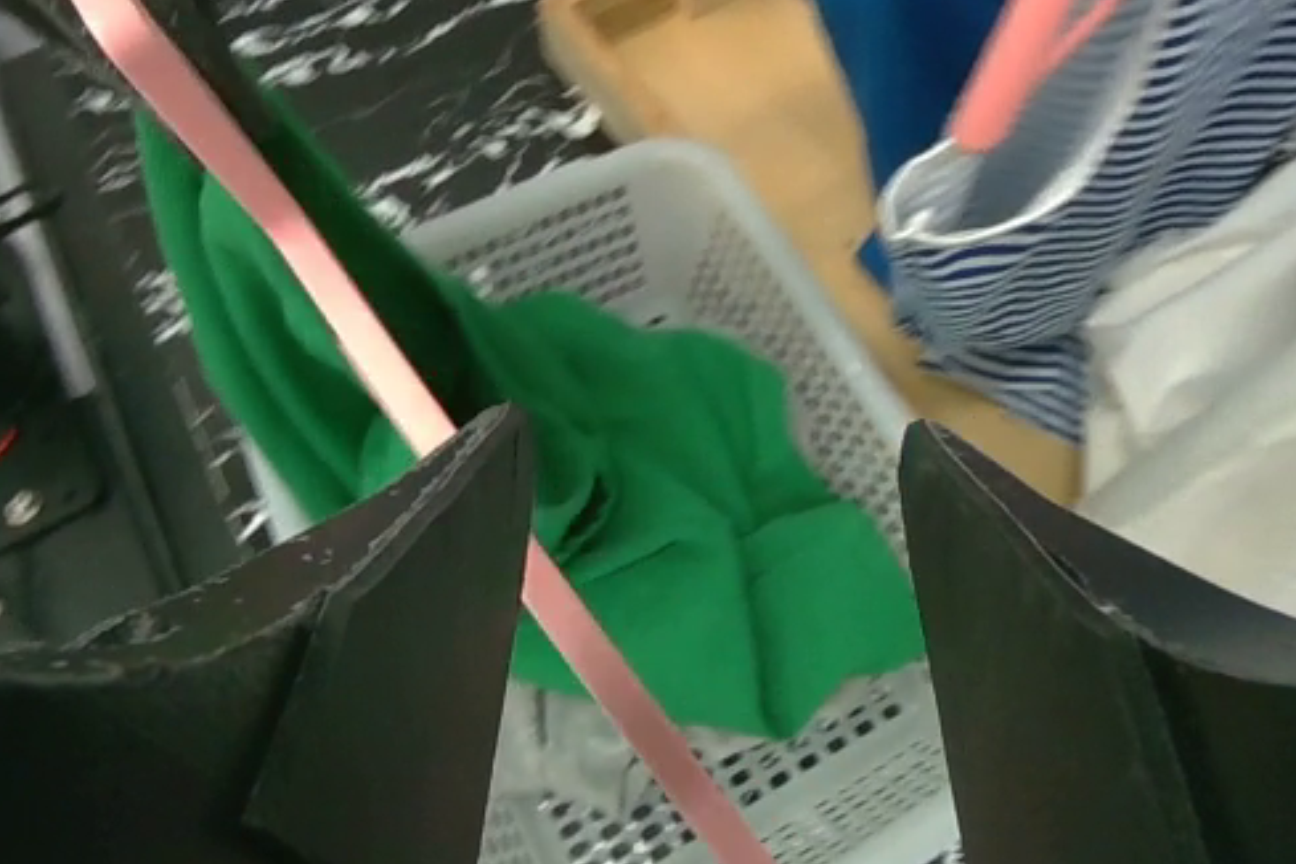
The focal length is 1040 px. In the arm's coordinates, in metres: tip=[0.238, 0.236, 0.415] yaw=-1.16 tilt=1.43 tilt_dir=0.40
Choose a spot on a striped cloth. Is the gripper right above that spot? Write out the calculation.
Striped cloth: at (1175, 107)
Going straight down, the gripper lands at: (686, 793)
Gap right in the image ≈ 0.143 m
Gap up in the image ≈ 0.151 m
Image right, in the arm's axes = (cos(yaw), sin(yaw)) = (cos(-1.16), sin(-1.16)) = (0.399, -0.917)
Image up, in the arm's axes = (-sin(yaw), cos(yaw)) = (0.917, 0.399)
Move = gap right * image right + gap up * image up = 0.143 * (0.399, -0.917) + 0.151 * (0.917, 0.399) = (0.196, -0.071) m
Goal = tip + move = (0.238, 0.236) + (0.196, -0.071) = (0.434, 0.165) m
Distance to move = sqrt(0.196^2 + (-0.071)^2) = 0.208 m
Lined up (within 0.02 m)? 0.208 >= 0.02, so no
